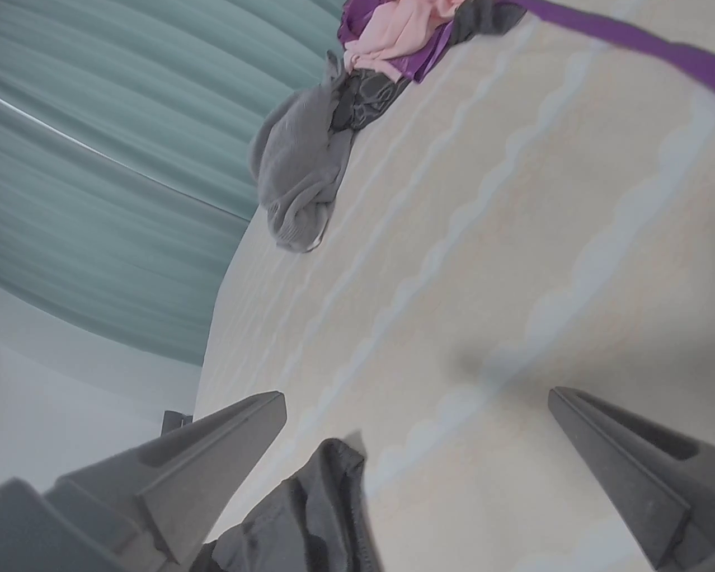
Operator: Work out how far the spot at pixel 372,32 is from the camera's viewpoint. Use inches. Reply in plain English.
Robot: Roughly 10.3 inches.
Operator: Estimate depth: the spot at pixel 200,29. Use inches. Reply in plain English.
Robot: It's about 37.8 inches away.
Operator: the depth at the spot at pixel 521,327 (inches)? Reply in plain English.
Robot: It's about 4.1 inches away.
